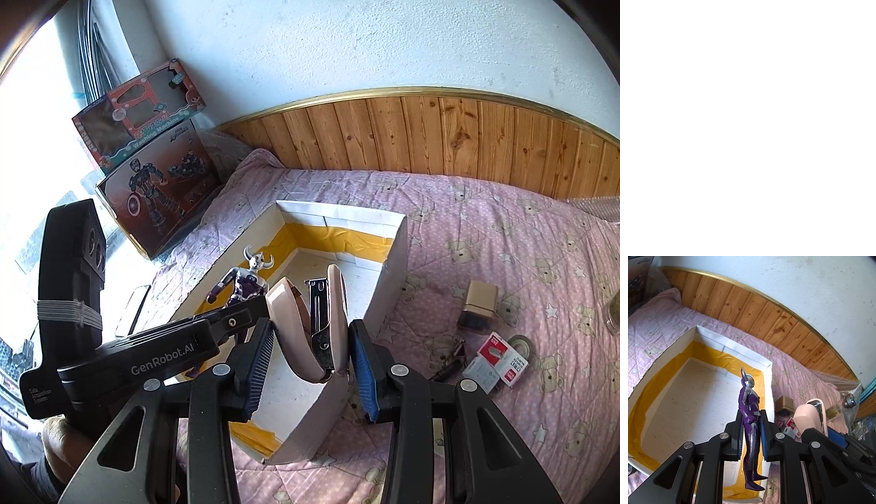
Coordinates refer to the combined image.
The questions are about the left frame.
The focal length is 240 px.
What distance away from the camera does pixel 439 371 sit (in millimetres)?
235

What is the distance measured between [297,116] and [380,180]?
0.308 metres

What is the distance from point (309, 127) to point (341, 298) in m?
0.652

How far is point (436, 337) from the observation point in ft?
0.899

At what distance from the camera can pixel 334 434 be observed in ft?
0.758

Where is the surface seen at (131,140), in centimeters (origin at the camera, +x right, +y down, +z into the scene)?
(-59.0, -40.4, 54.5)

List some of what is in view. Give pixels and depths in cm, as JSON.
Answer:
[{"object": "pink bear blanket", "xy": [484, 233], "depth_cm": 35.9}, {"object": "small brown box", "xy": [478, 305], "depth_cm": 23.8}, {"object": "pink stapler", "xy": [329, 322], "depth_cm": 10.9}]

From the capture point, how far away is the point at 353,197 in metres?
0.548

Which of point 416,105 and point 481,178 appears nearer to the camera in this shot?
point 416,105

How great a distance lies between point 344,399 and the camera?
235 mm

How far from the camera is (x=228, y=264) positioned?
34.1cm

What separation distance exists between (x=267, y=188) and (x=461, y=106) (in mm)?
605

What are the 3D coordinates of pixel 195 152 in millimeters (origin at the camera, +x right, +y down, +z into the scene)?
(-438, -424, 773)

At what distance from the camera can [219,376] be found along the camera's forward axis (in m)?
0.074

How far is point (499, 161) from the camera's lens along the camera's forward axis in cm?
39.0

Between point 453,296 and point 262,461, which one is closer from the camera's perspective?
point 262,461

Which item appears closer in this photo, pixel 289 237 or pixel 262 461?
pixel 262 461

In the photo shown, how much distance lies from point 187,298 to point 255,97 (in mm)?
662
